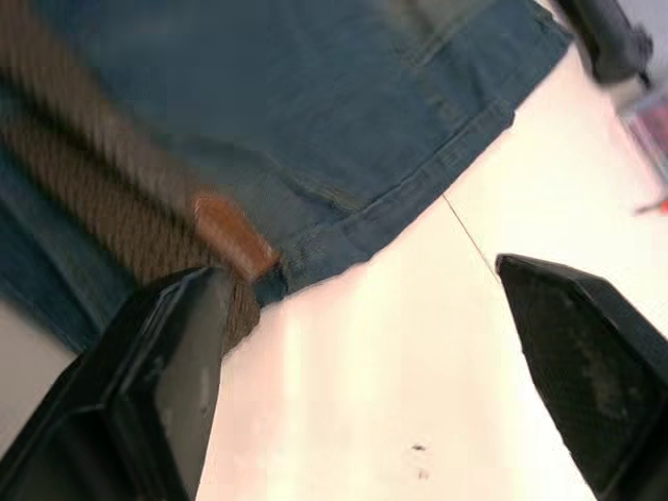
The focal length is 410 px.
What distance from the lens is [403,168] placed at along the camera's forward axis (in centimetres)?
26.4

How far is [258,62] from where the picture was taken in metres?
0.235

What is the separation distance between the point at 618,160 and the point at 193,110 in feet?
1.390

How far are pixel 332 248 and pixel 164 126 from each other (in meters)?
0.100

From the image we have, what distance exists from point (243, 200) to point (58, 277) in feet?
0.270

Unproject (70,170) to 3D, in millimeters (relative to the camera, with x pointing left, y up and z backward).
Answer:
(103, 31, -159)

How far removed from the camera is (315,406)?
19.7 cm

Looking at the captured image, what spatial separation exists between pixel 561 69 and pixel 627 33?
92 millimetres

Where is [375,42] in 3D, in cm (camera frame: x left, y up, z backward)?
(-2.9, 14.7, -28.9)

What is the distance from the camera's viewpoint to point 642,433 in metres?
0.058

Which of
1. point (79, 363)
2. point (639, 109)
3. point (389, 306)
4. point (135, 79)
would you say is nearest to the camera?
point (79, 363)

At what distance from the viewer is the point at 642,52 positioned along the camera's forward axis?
42.9cm

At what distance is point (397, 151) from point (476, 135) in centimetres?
7.6

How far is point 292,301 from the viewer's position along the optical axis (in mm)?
208

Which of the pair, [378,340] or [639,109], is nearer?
[378,340]

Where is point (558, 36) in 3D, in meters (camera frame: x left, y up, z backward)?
(-0.233, 0.220, -0.418)

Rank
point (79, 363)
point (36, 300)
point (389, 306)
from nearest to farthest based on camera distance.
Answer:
point (79, 363)
point (36, 300)
point (389, 306)

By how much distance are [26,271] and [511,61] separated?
39.0cm

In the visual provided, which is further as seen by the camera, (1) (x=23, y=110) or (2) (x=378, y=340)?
(2) (x=378, y=340)

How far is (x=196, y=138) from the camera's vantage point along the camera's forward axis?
0.198m

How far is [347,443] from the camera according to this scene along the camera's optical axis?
0.650 ft

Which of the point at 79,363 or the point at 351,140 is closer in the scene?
the point at 79,363

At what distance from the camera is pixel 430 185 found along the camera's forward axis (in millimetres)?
268
